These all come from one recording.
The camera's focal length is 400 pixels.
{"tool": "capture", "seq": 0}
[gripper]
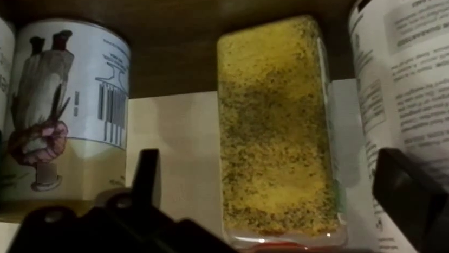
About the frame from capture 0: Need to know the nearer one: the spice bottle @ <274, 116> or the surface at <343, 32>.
Comparing the spice bottle @ <274, 116> and the surface at <343, 32>, the smaller distance from the camera belongs to the spice bottle @ <274, 116>.
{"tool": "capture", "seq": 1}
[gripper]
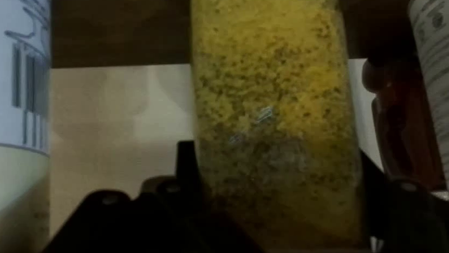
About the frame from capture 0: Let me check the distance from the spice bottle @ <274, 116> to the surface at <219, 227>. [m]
The distance separating the spice bottle @ <274, 116> and the surface at <219, 227> is roughly 0.229 m.
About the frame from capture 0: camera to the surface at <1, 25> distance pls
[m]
The camera sees the surface at <1, 25> at a depth of 0.178 m.
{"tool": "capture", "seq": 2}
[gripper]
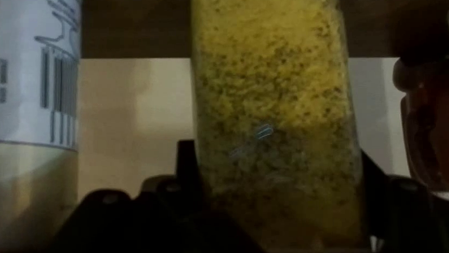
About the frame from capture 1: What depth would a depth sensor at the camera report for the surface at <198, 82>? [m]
The estimated depth of the surface at <198, 82> from the camera is 0.141 m.
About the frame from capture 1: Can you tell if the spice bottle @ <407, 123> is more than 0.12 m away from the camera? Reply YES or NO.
YES
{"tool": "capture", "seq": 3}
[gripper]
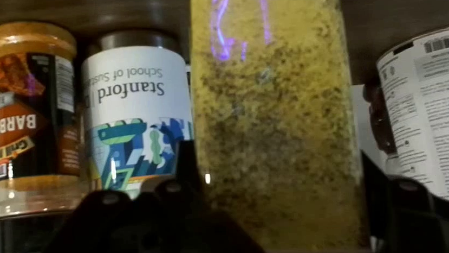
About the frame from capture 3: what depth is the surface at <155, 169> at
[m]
The depth of the surface at <155, 169> is 0.240 m.
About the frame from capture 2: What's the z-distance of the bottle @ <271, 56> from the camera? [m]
The bottle @ <271, 56> is at a depth of 0.139 m.
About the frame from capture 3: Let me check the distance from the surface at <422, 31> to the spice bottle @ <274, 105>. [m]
A straight line from the surface at <422, 31> to the spice bottle @ <274, 105> would be 0.260 m long.
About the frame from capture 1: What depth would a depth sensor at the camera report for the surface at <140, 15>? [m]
The distance between the lens and the surface at <140, 15> is 0.178 m.
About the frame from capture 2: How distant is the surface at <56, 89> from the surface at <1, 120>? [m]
The surface at <56, 89> lies at a distance from the surface at <1, 120> of about 0.020 m.
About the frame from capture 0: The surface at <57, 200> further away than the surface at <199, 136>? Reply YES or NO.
NO
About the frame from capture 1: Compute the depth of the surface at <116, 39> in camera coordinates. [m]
The surface at <116, 39> sits 0.199 m from the camera.
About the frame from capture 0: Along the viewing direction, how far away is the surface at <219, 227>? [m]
From the lens, the surface at <219, 227> is about 0.398 m away.
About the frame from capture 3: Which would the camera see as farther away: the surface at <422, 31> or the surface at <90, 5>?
Between the surface at <422, 31> and the surface at <90, 5>, the greater distance from the camera belongs to the surface at <422, 31>.
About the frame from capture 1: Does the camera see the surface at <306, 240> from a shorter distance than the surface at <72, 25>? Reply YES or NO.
YES
